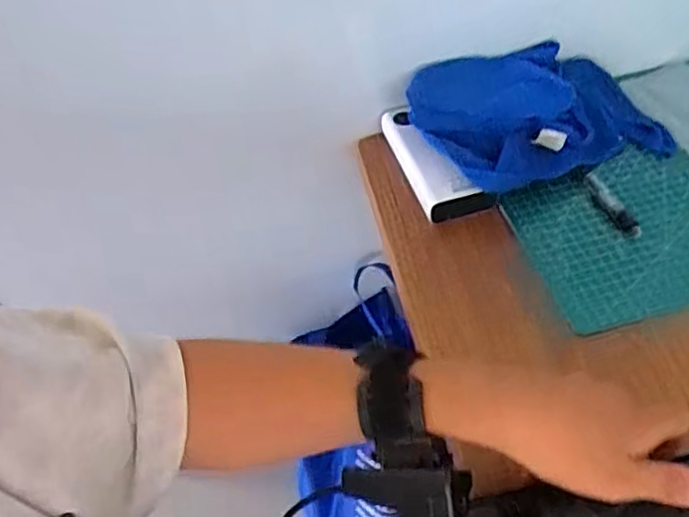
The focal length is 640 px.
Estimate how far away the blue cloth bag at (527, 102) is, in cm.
60.1
